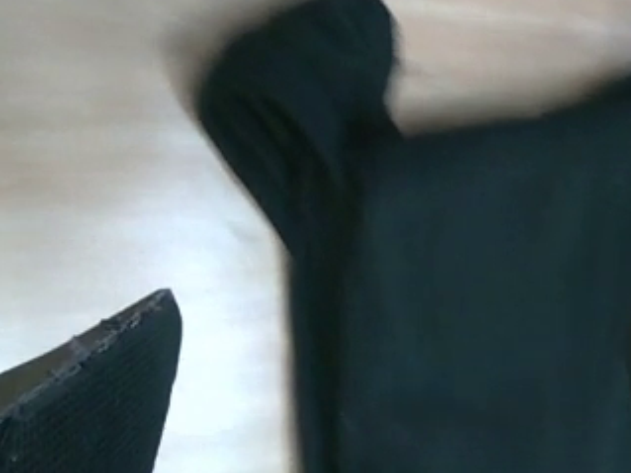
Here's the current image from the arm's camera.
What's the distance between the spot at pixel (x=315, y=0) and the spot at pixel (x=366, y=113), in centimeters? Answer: Straight line: 3.6 centimeters.
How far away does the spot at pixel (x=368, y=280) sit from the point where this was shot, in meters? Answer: It's about 0.238 meters away.
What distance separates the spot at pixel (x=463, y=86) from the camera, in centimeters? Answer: Around 26.8 centimeters.
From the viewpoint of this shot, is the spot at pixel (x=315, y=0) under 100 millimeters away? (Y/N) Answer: N
